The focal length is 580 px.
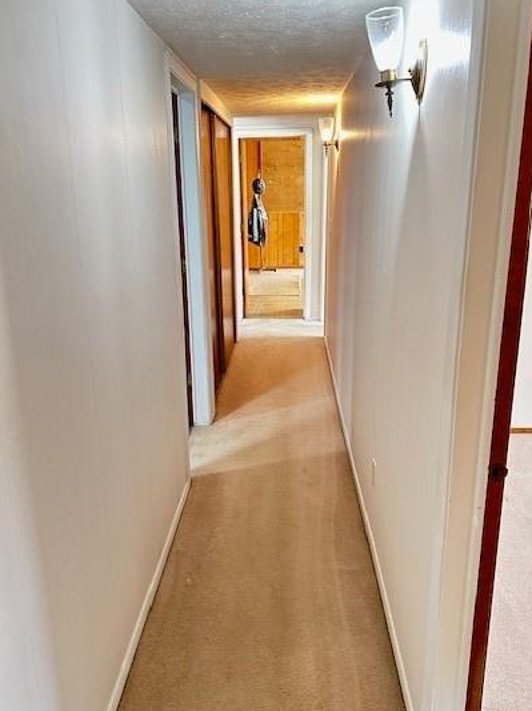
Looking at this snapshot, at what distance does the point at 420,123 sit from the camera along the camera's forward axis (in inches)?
63.8

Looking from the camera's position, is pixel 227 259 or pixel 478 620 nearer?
pixel 478 620

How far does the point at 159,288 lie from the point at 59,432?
1.14 meters

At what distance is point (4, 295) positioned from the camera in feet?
3.69

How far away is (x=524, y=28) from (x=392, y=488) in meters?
1.44

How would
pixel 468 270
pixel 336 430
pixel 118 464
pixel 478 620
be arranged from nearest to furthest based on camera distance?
1. pixel 468 270
2. pixel 478 620
3. pixel 118 464
4. pixel 336 430

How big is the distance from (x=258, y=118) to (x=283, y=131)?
379 mm

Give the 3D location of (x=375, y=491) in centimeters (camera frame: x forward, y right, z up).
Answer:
(243, 45, -57)

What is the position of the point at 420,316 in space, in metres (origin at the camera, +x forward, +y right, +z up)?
(1.65, 0.43, 0.11)

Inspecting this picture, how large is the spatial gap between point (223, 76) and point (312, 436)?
222 centimetres

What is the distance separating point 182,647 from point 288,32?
2.36 meters

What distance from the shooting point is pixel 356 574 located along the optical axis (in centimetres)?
237

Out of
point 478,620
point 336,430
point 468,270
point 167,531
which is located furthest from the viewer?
point 336,430

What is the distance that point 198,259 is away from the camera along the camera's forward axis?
11.8 feet

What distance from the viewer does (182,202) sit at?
3495 mm

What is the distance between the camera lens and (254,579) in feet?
7.67

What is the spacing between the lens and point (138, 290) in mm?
2083

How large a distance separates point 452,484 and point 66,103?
4.25 feet

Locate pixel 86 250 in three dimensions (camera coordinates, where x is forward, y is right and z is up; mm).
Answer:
(1560, -484, 283)

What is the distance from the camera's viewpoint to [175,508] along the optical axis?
272 centimetres

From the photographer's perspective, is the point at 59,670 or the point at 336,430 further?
the point at 336,430

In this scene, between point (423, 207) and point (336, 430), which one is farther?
point (336, 430)

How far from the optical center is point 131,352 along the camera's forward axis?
2002mm
